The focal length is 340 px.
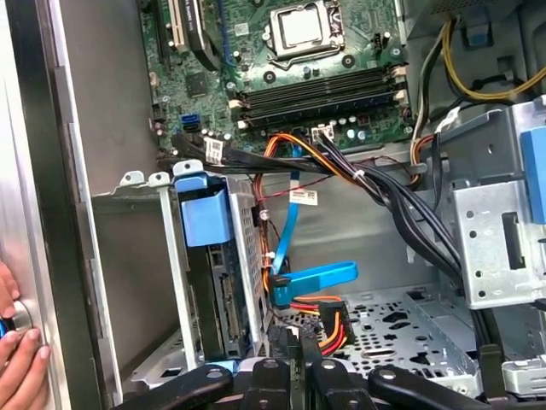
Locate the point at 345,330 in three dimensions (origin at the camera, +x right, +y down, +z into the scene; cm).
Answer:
(4.1, 6.7, 18.5)

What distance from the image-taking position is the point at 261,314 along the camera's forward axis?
0.727 feet

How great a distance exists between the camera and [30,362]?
0.364 metres

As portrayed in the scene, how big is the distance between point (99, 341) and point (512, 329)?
233mm

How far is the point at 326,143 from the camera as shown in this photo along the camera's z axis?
276 mm

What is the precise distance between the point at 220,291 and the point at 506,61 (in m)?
0.323

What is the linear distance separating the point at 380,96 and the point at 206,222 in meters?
0.194

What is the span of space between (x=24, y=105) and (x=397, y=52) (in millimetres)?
291

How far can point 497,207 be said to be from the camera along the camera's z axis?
0.165 meters

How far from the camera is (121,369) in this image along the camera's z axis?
0.709ft

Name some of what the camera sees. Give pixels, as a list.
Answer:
- flat blue cable (316, 278)

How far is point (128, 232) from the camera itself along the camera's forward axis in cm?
26.4

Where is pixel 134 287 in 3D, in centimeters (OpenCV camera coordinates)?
(-10.5, 5.9, 25.7)

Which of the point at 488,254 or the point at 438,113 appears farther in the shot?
the point at 438,113

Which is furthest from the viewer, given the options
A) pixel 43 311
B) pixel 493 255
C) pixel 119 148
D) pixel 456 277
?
pixel 43 311

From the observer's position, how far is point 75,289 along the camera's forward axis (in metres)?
0.181

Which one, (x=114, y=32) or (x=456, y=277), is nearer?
(x=456, y=277)

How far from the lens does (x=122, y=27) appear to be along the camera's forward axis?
0.305 m
